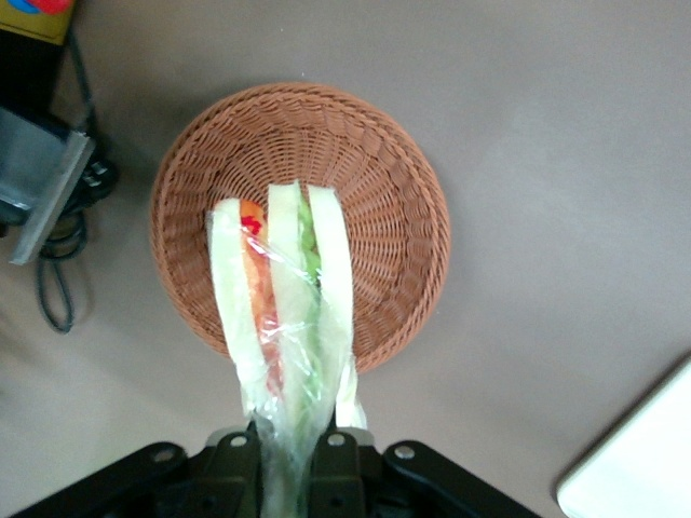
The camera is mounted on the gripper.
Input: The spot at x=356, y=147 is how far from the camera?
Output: 41.0 cm, roughly.
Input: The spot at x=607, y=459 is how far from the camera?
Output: 49.1 cm, roughly.
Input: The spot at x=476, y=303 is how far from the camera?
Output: 45.7 cm, roughly.
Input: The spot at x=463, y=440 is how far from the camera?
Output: 51.0 cm, roughly.
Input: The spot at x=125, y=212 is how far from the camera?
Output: 47.0 cm, roughly.
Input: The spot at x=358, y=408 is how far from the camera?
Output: 16.6 cm, roughly.
